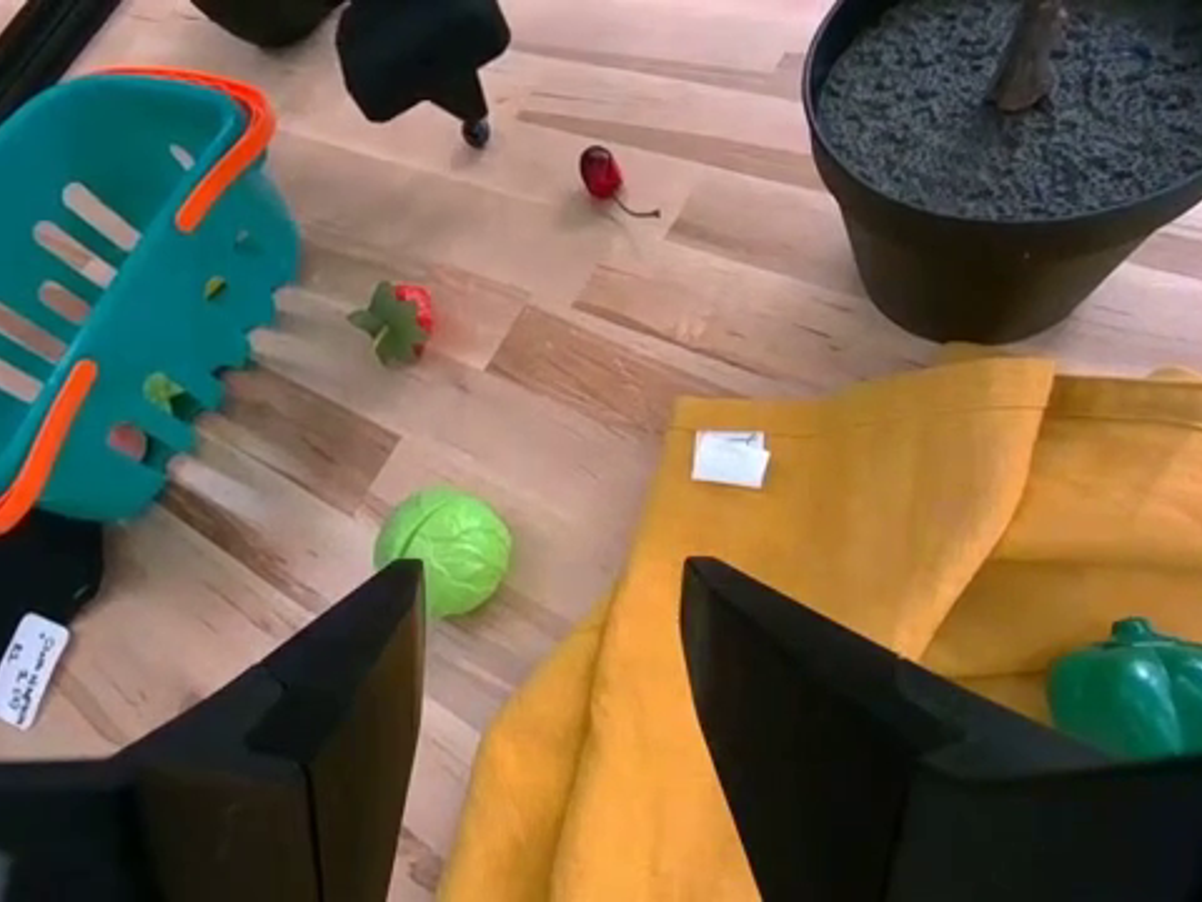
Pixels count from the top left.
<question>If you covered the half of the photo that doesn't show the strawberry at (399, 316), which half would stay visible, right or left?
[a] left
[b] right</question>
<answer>[a] left</answer>
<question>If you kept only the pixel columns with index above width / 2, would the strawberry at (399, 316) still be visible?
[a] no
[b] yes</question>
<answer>[a] no</answer>
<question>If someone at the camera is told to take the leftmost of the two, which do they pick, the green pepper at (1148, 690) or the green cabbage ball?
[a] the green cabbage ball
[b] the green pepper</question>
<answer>[a] the green cabbage ball</answer>
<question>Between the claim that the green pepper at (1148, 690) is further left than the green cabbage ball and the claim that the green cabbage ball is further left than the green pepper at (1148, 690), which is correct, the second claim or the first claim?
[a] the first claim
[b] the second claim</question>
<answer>[b] the second claim</answer>
